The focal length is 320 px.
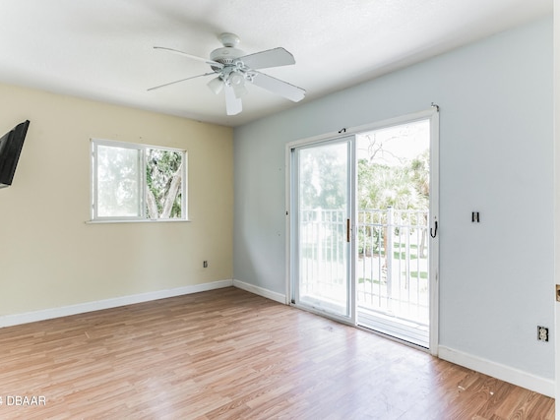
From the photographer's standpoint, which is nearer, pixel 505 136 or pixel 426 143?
pixel 505 136

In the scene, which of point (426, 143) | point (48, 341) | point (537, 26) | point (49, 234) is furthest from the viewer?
point (426, 143)

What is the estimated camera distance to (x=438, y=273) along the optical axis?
265cm

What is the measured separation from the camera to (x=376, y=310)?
4.06 metres

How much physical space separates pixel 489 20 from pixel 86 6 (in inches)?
102

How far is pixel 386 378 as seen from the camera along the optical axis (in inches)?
92.1

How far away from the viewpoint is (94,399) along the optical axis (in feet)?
6.79

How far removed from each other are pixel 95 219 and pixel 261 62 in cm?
293

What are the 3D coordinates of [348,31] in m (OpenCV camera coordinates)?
(0.49, -1.27, 2.31)

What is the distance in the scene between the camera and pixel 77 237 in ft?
12.4

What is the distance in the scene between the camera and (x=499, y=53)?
2.31 meters

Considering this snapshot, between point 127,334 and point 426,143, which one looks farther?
point 426,143

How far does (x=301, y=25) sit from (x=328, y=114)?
1478 millimetres

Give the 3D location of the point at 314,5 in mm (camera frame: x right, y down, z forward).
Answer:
(214, -1270, 2011)

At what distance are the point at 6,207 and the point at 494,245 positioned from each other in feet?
14.7

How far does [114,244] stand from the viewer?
160 inches

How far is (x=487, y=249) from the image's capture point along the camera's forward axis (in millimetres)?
2387

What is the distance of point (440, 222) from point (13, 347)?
3811mm

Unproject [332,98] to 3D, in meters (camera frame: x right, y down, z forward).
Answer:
(0.58, -1.23, 3.58)

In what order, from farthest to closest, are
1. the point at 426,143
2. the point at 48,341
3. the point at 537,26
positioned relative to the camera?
1. the point at 426,143
2. the point at 48,341
3. the point at 537,26

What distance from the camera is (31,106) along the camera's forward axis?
3462 mm

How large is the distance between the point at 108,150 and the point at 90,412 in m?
3.04

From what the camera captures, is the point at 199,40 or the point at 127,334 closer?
the point at 199,40
